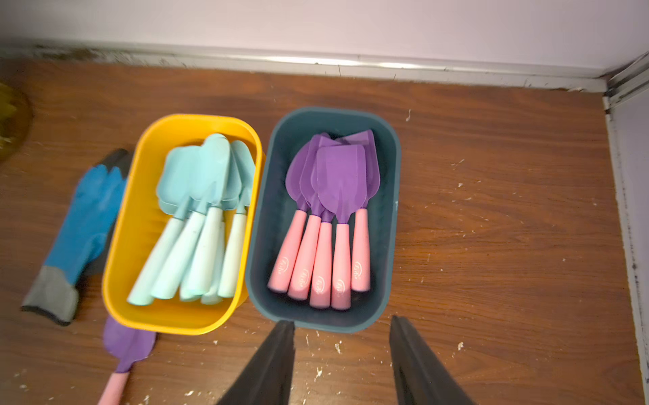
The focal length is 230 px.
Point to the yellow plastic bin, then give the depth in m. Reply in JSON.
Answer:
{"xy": [137, 228], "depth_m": 0.302}

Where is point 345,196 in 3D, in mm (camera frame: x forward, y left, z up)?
(318, -15, 9)

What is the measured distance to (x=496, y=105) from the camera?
1.237 ft

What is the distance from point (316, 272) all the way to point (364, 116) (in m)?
0.20

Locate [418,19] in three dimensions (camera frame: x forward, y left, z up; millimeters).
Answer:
(316, -115, 239)

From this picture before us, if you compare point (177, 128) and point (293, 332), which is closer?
point (293, 332)

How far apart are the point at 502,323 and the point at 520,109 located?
1.024 ft

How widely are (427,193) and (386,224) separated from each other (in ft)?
0.33

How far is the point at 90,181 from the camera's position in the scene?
13.89 inches

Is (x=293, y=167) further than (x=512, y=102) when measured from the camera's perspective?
No

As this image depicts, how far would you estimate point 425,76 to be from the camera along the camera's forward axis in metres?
0.39

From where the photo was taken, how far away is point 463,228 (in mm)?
332

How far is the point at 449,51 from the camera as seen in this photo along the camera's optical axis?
35.4 centimetres

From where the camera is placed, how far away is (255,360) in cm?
7.0

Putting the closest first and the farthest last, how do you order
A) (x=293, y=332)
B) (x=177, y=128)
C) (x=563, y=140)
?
(x=293, y=332), (x=177, y=128), (x=563, y=140)

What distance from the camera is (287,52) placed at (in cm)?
38.2

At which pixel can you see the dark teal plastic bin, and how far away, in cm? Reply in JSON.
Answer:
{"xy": [381, 228], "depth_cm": 31.1}

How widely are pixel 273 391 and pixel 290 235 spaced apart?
24.5 cm

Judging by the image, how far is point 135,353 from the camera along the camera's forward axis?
0.31 meters
